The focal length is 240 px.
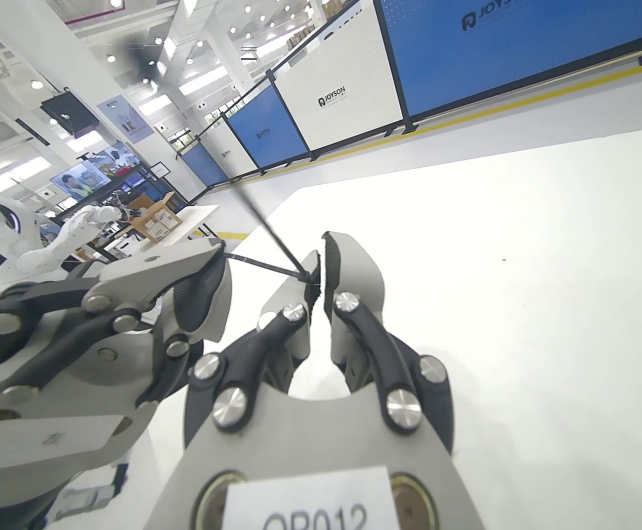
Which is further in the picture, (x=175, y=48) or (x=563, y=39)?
(x=175, y=48)

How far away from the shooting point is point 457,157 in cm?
155.3

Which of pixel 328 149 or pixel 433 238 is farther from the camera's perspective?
pixel 328 149

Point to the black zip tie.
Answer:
(280,242)

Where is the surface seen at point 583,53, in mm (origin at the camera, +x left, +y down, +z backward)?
(-1648, -1275, -1431)

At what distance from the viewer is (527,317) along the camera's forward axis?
0.623 ft

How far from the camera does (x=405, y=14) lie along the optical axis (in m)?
1.709

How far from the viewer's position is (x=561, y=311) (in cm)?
18.2

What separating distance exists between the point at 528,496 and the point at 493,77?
8.102ft

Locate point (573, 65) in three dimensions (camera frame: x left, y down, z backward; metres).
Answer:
(-1.638, -1.242, -1.486)

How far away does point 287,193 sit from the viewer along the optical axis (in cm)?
264.3

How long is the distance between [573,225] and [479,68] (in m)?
2.244

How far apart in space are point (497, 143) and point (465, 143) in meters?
0.215

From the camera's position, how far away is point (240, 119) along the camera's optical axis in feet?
10.513

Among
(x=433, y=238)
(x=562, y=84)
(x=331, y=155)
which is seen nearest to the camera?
(x=433, y=238)

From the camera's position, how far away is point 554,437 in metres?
0.140

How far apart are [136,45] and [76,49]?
3.715 ft

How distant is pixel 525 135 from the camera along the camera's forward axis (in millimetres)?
1373
